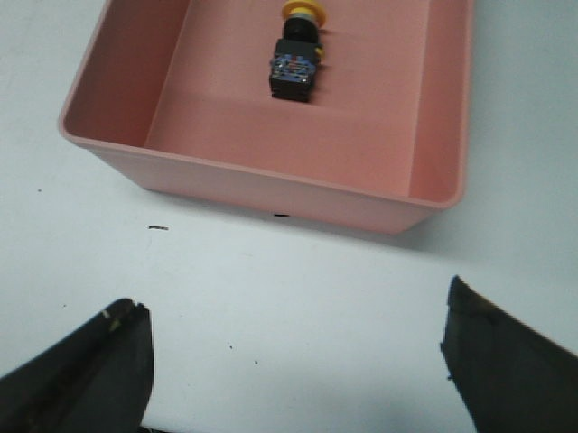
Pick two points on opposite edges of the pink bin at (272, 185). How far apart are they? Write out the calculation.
Physical size ≈ 24.0 cm
Opposite edges: (60, 116), (467, 116)
Size in the image = 467 - 60 = 407 px
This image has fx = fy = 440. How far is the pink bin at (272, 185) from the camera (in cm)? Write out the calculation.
Distance from the camera = focal length × physical size / size in the image = 440 × 24.0 / 407 = 25.9 cm
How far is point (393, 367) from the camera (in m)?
0.317
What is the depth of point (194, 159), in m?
0.256
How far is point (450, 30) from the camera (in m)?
0.326
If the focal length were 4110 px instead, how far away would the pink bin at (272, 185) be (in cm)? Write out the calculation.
Distance from the camera = focal length × physical size / size in the image = 4110 × 24.0 / 407 = 242.4 cm
